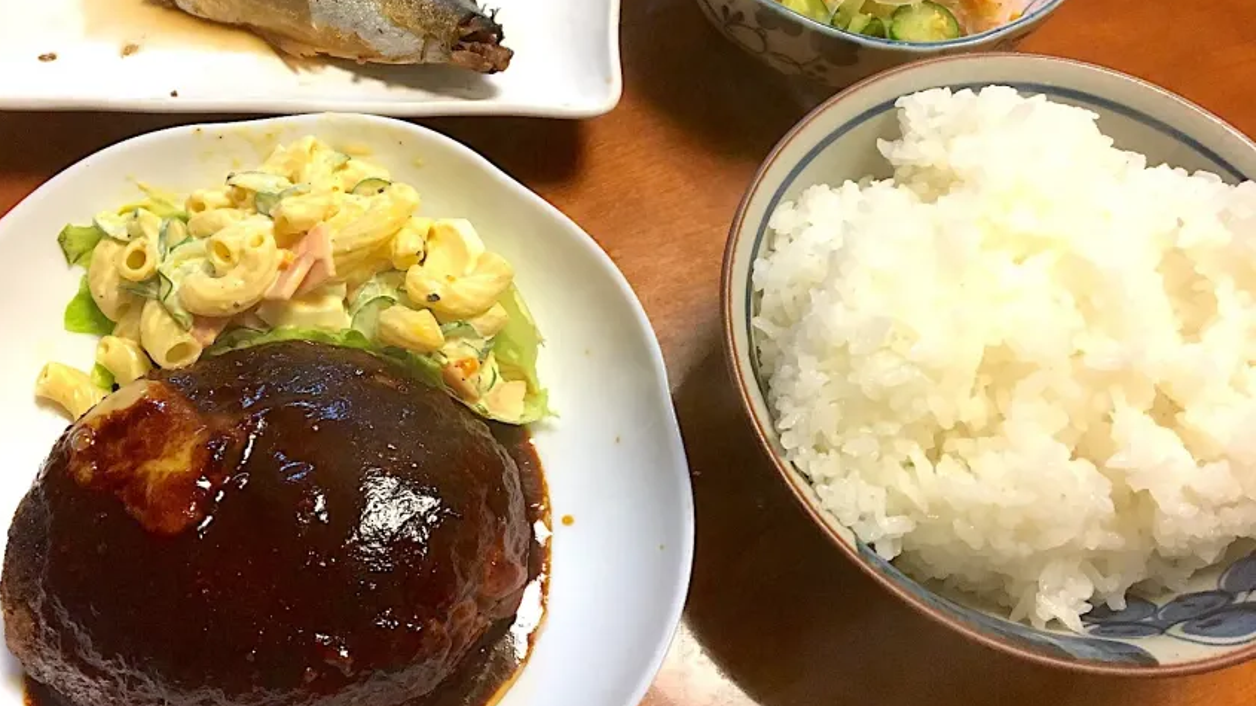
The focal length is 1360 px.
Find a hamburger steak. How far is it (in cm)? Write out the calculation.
Location: (263, 552)
Edges: (5, 610), (522, 498)
Apparent size = sqrt((522 - 5)^2 + (610 - 498)^2) = 529 px
Physical size ≈ 11.7 cm
Depth = focal length * physical size / apparent size = 1360 * 11.7 / 529 = 30.1 cm
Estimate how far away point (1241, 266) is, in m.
0.31
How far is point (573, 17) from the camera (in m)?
0.42
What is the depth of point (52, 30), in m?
0.41
